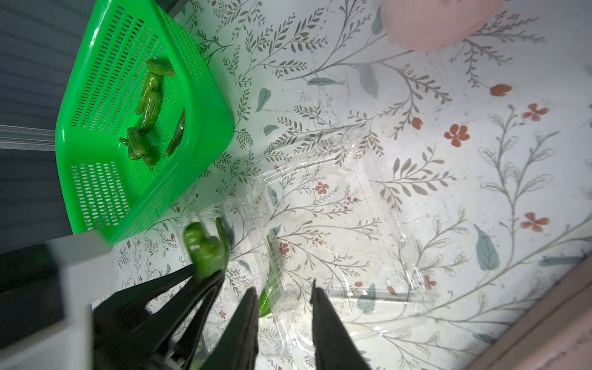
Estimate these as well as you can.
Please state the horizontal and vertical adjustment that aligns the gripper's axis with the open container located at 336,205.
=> 5.4 centimetres right / 3.8 centimetres down
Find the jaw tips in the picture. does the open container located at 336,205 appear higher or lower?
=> higher
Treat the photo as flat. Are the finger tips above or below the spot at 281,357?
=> above
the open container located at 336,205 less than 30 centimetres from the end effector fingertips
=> yes
